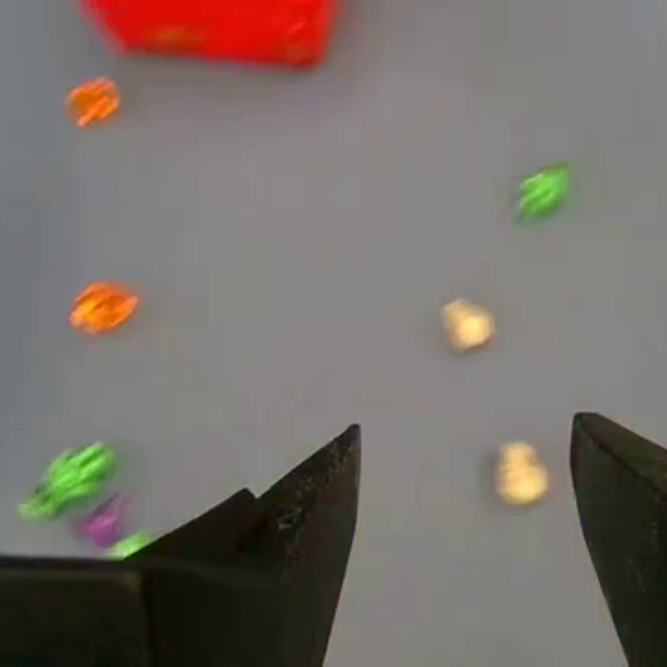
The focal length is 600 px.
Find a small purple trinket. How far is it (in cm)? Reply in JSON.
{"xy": [100, 527], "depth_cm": 23.1}
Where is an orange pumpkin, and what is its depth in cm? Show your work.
Pixel: (104, 304)
Edge pixels: (81, 328), (125, 285)
Span in the image = sqrt((125 - 81)^2 + (328 - 285)^2) = 62 px
Actual span ≈ 2.7 cm
Distance = focal length * actual span / span in the image = 600 * 2.7 / 62 = 26.1 cm
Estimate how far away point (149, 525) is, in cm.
23.5
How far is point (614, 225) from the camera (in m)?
0.295
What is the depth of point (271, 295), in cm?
28.0
